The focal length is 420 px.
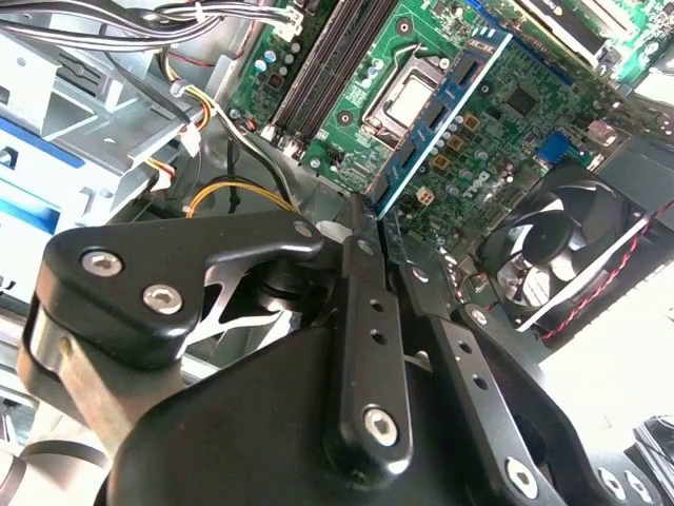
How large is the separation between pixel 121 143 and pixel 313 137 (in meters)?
0.150

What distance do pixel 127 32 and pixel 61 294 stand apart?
0.706ft

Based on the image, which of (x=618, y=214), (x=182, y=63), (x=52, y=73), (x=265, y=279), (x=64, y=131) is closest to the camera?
(x=265, y=279)

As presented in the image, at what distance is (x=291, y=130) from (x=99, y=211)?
160 mm

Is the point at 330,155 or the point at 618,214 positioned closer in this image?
the point at 618,214

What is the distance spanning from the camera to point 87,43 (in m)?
0.219

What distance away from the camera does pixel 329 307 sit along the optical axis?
10.5cm

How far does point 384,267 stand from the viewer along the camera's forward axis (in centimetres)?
13.3

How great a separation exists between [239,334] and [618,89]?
0.927 ft

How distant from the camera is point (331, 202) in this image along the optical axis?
344mm

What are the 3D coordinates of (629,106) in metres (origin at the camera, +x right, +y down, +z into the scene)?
(0.191, -0.093, 0.269)

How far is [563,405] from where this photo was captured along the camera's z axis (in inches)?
3.77

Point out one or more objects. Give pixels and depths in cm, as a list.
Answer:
- blue-green stick (437, 121): 15.4 cm

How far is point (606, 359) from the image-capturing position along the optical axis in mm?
450

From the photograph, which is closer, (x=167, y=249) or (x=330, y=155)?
(x=167, y=249)

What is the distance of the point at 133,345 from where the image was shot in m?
0.070

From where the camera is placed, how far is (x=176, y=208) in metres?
0.367

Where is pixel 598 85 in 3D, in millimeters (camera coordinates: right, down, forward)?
(160, -100, 251)
